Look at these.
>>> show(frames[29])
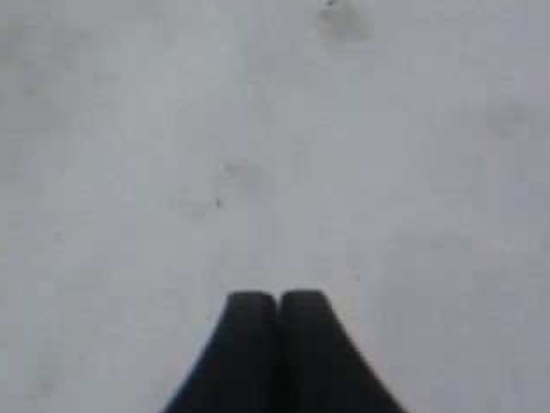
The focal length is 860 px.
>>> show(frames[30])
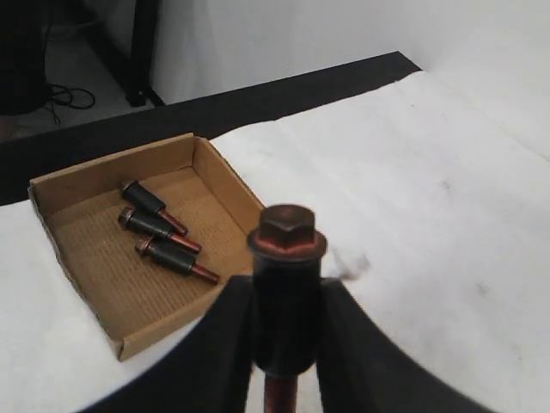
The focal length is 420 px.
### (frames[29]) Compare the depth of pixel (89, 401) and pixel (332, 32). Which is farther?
pixel (332, 32)

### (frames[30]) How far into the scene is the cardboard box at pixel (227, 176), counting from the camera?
37.7 centimetres

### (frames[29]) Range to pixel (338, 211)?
22.2 centimetres

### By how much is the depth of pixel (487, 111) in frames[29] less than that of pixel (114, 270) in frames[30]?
7.5 centimetres

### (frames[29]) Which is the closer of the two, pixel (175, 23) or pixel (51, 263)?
pixel (51, 263)

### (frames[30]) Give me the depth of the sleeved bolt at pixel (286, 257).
9.8 centimetres

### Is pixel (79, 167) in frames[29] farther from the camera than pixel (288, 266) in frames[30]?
yes

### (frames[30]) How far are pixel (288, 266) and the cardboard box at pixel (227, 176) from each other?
28.4 centimetres

